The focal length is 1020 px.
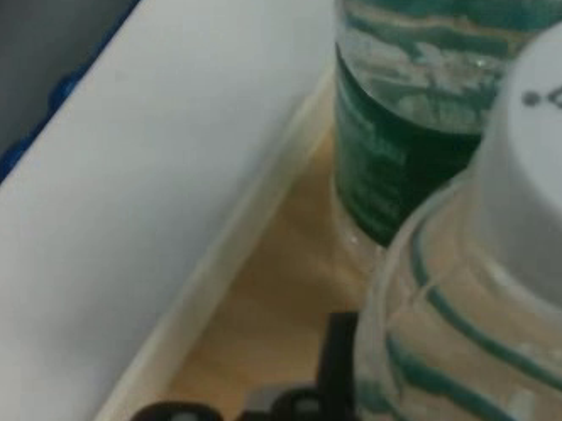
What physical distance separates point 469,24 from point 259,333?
136 millimetres

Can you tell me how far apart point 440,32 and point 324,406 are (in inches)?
3.40

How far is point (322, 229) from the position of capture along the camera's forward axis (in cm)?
31.1

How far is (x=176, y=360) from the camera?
294 millimetres

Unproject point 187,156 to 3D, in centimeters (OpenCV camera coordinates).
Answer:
(-3.0, -1.7, 33.0)

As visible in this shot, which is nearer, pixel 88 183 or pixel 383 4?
pixel 383 4

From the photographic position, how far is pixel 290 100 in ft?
1.104

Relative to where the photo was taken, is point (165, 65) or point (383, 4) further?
point (165, 65)

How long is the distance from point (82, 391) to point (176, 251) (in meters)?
0.049

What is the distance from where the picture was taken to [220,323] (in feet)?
0.981

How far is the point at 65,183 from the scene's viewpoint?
1.075ft

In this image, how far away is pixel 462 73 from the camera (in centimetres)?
19.9

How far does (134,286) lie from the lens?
310mm

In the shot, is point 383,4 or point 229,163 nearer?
point 383,4

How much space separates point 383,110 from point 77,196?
141mm

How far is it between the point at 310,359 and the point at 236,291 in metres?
0.031

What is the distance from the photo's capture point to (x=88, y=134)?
0.335m

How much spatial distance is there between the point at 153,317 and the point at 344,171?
86 mm

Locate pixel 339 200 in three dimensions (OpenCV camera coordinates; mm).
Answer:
(15, -3, 270)

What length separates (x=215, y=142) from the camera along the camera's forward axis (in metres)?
0.331

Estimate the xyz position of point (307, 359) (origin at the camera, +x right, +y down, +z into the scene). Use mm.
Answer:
(7, 42, 292)
